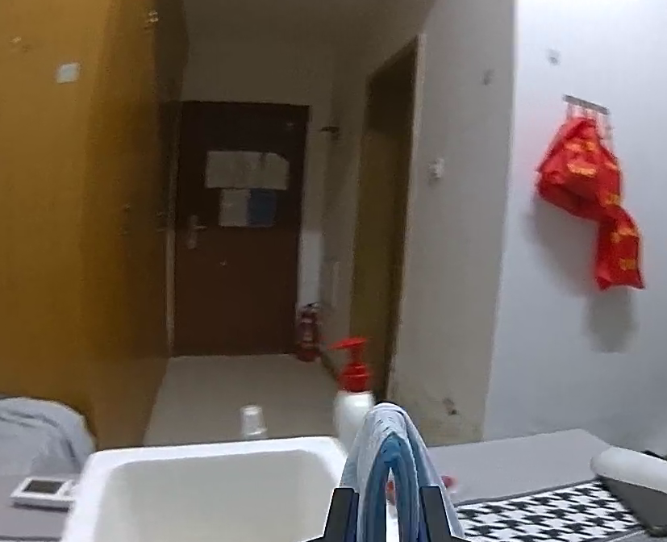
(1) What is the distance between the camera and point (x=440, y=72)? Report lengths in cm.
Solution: 202cm
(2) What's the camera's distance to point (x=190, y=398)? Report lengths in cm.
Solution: 298cm
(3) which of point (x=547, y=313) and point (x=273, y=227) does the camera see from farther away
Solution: point (x=273, y=227)
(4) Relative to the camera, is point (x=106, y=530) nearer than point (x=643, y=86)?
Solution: yes
